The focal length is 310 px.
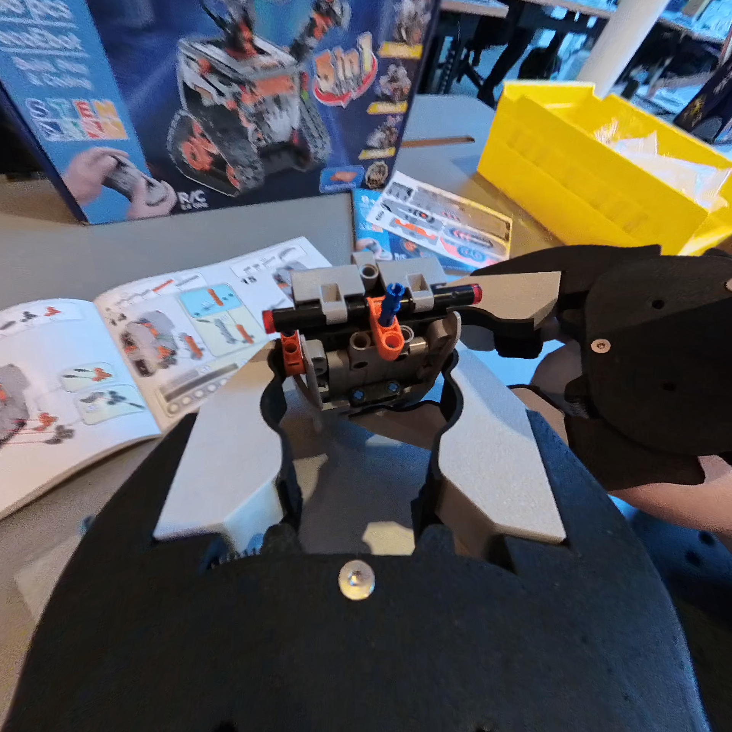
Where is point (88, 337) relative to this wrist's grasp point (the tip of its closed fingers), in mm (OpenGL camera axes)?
(-182, 5, -50)

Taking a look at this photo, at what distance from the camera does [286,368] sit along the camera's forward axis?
119mm

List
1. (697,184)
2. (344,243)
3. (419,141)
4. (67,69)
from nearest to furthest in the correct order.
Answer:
(67,69), (344,243), (697,184), (419,141)

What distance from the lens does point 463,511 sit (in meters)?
0.066

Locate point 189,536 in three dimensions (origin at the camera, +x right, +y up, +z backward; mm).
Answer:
(-35, -34, -60)

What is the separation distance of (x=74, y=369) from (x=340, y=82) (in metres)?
0.305

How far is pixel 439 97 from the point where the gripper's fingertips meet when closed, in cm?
70.6

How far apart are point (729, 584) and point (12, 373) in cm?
44.6

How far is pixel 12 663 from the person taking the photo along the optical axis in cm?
13.2

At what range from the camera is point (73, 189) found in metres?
0.242

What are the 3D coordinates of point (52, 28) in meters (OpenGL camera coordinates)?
(-0.181, 0.195, -0.177)

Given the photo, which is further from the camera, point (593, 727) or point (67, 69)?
point (67, 69)

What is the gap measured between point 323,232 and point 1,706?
1.174ft

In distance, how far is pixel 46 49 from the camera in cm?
18.2

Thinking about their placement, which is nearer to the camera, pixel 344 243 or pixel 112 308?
pixel 112 308

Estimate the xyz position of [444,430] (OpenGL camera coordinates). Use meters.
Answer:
(0.021, -0.017, -0.083)

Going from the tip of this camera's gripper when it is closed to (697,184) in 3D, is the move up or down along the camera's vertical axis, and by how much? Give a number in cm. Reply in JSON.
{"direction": "up", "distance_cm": 19.7}

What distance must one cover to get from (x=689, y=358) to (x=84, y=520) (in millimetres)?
272

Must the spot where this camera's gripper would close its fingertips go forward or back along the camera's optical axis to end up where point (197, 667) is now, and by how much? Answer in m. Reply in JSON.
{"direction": "back", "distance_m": 0.111}

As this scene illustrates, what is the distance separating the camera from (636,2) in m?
0.539

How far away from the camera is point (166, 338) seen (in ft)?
0.709

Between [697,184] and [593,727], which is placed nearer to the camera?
[593,727]

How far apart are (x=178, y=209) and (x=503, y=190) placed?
41.8 cm

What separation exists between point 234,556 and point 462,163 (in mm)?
566

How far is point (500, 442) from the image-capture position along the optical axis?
79mm

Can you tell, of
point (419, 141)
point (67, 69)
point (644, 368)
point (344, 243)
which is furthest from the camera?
point (419, 141)

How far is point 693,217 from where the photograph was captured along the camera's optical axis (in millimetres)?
291
